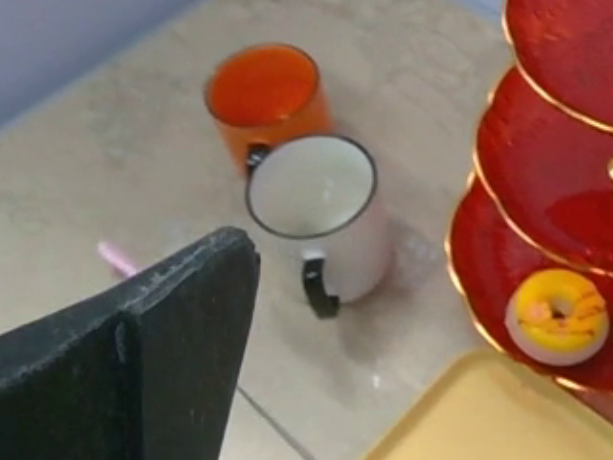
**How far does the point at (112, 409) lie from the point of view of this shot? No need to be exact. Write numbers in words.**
one hundred seven millimetres

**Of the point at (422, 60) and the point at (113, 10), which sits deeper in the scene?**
the point at (113, 10)

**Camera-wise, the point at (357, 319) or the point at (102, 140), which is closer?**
the point at (357, 319)

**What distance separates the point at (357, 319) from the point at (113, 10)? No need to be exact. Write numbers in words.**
four hundred thirty-six millimetres

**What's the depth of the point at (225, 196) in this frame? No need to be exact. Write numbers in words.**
seven hundred nine millimetres

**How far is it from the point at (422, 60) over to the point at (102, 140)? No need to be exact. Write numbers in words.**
two hundred eighty-six millimetres

